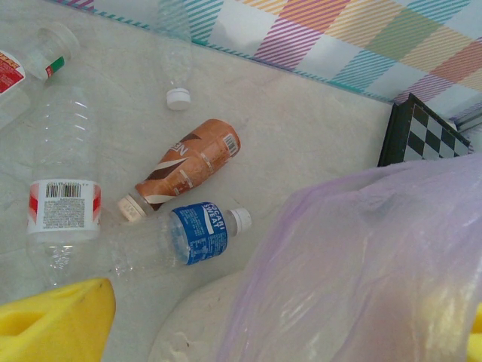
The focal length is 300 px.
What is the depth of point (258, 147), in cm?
45.5
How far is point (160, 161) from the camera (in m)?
0.352
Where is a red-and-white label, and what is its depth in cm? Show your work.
Location: (62, 204)
Opposite edges: (64, 179), (64, 229)
Span in pixels = 229 − 179 = 50 px
Actual span ≈ 4.6 cm
Distance from the camera = focal length × actual span ÷ span in pixels = 300 × 4.6 ÷ 50 = 27.6 cm
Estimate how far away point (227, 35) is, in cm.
48.7
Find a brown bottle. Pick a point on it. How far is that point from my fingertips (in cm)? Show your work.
Where the fingertips would meet: pixel (239, 294), depth ≈ 9.3 cm
Brown bottle: pixel (208, 147), depth ≈ 34.9 cm
Ahead = object depth − fingertip depth = 34.9 − 9.3 = 25.6 cm
Right of the fingertips ≈ -3.4 cm
Down from the fingertips ≈ -7.6 cm
Distance = √(ahead² + right² + down²) = √(25.6² + (-3.4)² + (-7.6)²) = 26.9 cm
